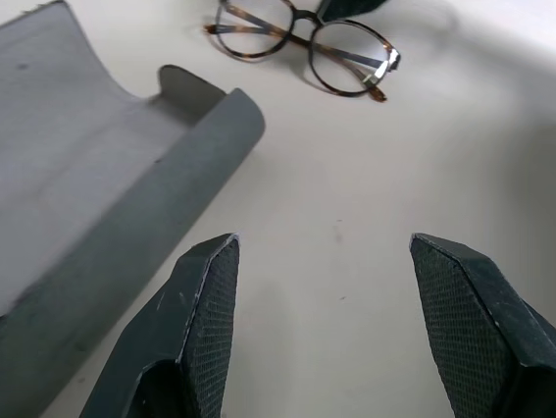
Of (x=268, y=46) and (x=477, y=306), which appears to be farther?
(x=268, y=46)

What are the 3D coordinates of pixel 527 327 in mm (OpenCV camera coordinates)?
(40, 19, 61)

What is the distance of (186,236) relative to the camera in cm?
17.4

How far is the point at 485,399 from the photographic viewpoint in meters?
0.06

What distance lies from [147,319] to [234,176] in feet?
0.46

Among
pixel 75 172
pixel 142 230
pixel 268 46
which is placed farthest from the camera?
pixel 268 46

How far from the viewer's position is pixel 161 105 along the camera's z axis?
0.21 metres

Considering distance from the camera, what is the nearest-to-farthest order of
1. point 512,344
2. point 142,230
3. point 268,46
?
point 512,344 < point 142,230 < point 268,46

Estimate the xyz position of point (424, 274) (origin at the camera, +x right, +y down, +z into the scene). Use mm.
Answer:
(37, 16, 96)

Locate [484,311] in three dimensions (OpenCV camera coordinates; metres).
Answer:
(0.035, 0.018, 0.065)

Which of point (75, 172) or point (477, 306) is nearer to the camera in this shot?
point (477, 306)

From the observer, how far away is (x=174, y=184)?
0.506 ft

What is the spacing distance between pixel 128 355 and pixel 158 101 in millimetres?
182

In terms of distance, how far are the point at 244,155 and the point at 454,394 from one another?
13.6 centimetres

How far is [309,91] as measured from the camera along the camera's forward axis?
0.25 metres

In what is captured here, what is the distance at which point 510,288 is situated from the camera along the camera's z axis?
0.07 meters

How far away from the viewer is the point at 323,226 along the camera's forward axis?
18.9cm

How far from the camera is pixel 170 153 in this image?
15.7 cm

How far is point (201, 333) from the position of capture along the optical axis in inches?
2.67

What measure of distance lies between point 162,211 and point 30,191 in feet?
0.23

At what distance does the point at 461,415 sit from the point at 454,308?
0.02m

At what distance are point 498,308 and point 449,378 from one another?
0.074ft
